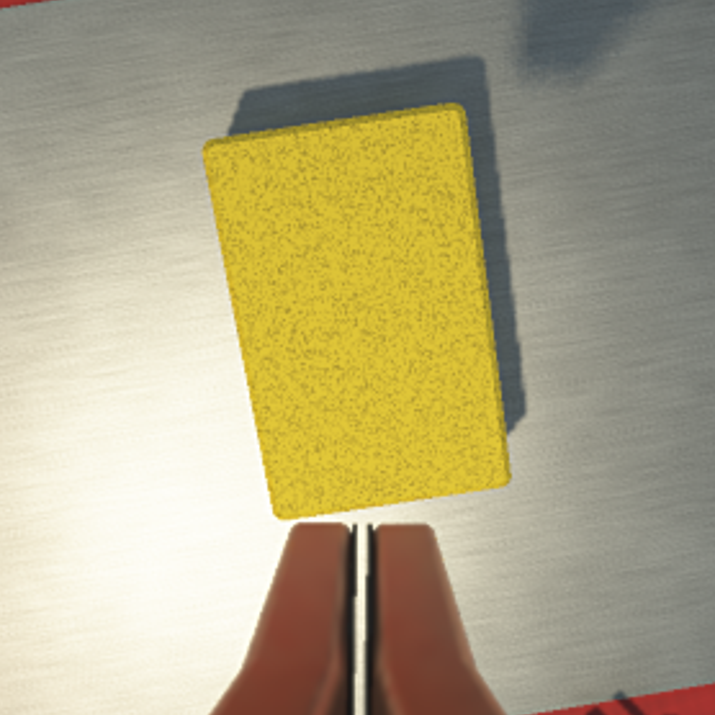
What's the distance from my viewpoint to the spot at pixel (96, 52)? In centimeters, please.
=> 27.8 cm
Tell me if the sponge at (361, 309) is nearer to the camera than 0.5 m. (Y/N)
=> Y
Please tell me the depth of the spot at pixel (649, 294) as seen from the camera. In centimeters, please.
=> 28.9 cm
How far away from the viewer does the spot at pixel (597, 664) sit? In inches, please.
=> 12.4 in
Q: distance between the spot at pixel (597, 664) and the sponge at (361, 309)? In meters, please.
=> 0.158 m
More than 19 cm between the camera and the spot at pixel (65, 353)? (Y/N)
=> Y
